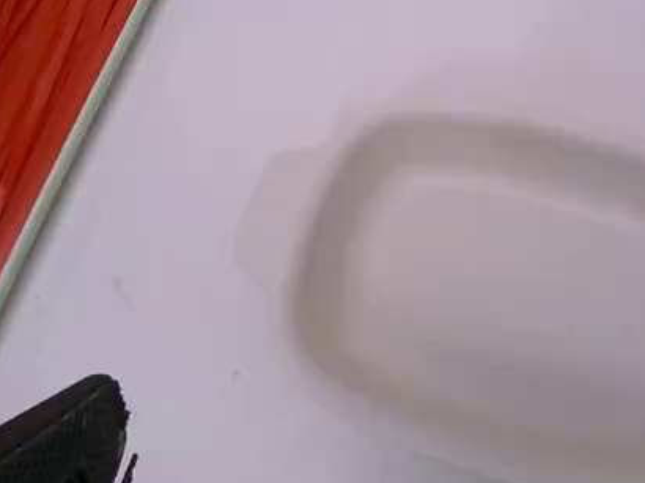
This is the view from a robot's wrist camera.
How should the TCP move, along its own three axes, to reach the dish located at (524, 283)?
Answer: right 0.05m, then down 0.09m, then forward 0.17m
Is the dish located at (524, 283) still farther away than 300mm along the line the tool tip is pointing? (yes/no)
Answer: no
